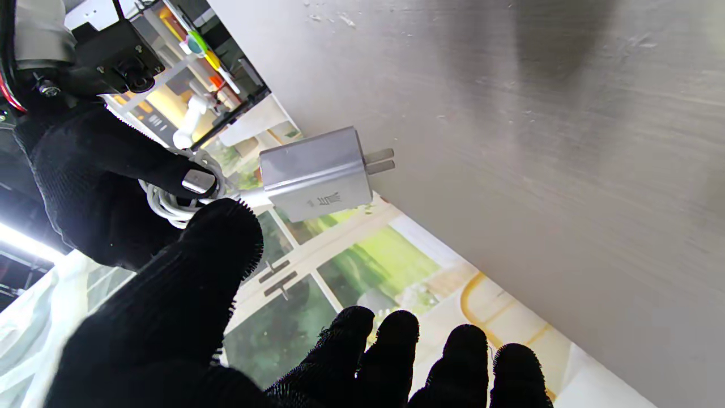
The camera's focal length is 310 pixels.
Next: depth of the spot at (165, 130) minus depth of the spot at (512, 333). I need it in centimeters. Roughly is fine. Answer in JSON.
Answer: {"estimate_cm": 199}
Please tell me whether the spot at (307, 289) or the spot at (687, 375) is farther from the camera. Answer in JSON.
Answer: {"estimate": "spot at (307, 289)"}
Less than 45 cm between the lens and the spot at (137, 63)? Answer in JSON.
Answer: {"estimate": true}
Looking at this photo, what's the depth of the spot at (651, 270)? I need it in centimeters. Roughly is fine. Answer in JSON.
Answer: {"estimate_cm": 19}
